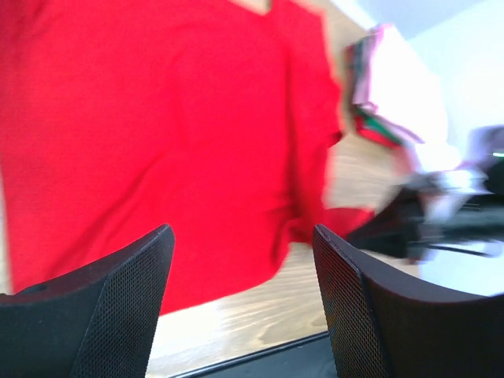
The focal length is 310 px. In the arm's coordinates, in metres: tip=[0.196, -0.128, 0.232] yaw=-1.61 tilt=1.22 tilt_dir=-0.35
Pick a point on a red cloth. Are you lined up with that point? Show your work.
Red cloth: at (181, 113)
Going straight down, the gripper lands at: (109, 249)
Offset right in the picture ~ 0.068 m
Offset up in the picture ~ 0.175 m
Picture right, in the arm's axes = (cos(yaw), sin(yaw)) = (cos(-1.61), sin(-1.61)) = (-0.039, -0.999)
Picture up, in the arm's axes = (-sin(yaw), cos(yaw)) = (0.999, -0.039)
Move = offset right * picture right + offset up * picture up = 0.068 * (-0.039, -0.999) + 0.175 * (0.999, -0.039) = (0.172, -0.075) m
New position = tip + move = (0.196, -0.128) + (0.172, -0.075) = (0.368, -0.203) m
Length of the move = sqrt(0.172**2 + (-0.075)**2) = 0.188 m
Lined up (within 0.02 m)? 0.188 >= 0.02, so no
